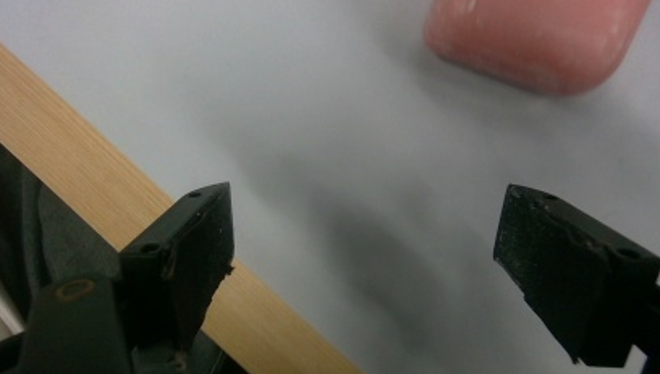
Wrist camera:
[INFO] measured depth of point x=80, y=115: 14 cm
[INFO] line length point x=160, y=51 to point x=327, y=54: 6 cm
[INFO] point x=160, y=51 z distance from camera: 13 cm
